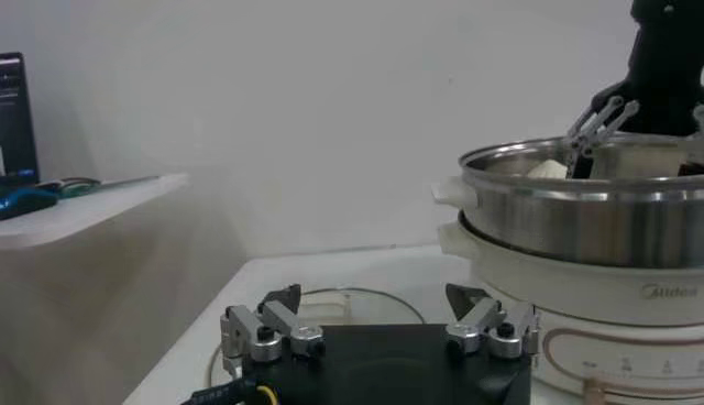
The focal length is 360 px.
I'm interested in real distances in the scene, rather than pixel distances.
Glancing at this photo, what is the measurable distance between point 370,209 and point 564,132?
0.402 meters

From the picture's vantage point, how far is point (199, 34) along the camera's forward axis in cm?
66.8

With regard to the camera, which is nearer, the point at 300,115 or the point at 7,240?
the point at 7,240

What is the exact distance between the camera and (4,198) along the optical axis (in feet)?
1.460

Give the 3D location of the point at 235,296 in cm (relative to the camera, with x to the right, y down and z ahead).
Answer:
(-20.8, 15.8, 62.8)

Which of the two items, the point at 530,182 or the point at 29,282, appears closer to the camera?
the point at 530,182

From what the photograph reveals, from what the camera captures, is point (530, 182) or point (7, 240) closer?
point (530, 182)

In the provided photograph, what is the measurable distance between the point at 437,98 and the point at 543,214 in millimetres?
424

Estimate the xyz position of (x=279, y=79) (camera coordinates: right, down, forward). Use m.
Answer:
(-0.143, -0.239, 0.684)

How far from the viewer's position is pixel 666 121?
307 millimetres

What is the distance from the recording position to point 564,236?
303 millimetres

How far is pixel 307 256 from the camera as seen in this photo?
0.762 metres

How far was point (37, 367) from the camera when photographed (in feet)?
2.897

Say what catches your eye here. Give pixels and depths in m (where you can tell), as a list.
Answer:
- cover (341, 295)
- steamer (594, 208): 0.284 m

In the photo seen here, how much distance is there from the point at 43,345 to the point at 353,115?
922 millimetres

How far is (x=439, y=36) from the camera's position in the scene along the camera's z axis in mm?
649

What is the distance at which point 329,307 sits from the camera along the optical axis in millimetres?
451

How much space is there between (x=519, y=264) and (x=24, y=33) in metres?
0.933
